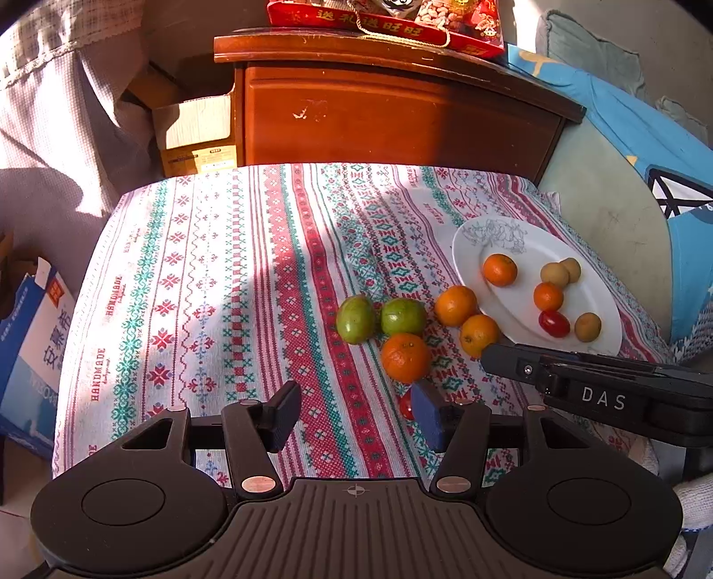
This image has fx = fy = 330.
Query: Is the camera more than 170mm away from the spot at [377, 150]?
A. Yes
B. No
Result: A. Yes
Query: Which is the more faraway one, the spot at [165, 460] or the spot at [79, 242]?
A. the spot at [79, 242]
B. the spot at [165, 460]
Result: A. the spot at [79, 242]
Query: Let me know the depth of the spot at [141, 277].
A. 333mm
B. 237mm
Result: B. 237mm
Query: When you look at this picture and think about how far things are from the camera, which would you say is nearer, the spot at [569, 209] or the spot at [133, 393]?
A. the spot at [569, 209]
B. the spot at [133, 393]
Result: B. the spot at [133, 393]
